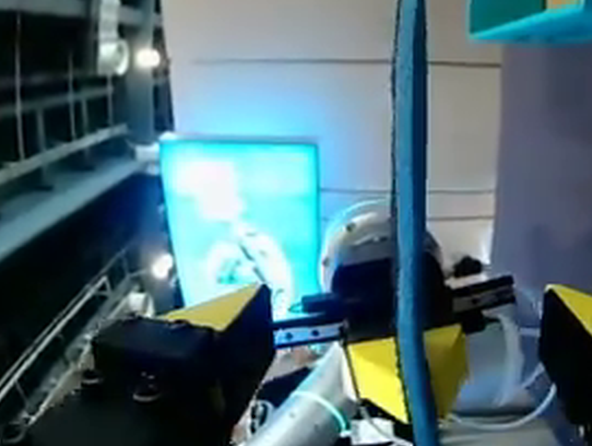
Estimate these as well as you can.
<question>Estimate how far the surface at (274, 267) lies from the surface at (145, 296) in the physical scene. Answer in a sentence.</question>
<answer>I'd say 5.84 m.</answer>
<question>Estimate how far the surface at (171, 197) lies from the surface at (27, 228) in the physical scene. Answer in a sentence.</question>
<answer>I'd say 4.01 m.</answer>
<question>Estimate how far the surface at (368, 381) lies from the surface at (237, 248) in the physical scene. Answer in a sentence.</question>
<answer>I'd say 1.80 m.</answer>
<question>Along the viewing direction, how far away is the surface at (274, 267)? Tell me briefly.</question>
<answer>Looks like 1.99 m.</answer>
<question>Tell me which of the surface at (145, 296) and the surface at (171, 197) is more distant from the lens. Answer in a sentence.</question>
<answer>That's the surface at (145, 296).</answer>
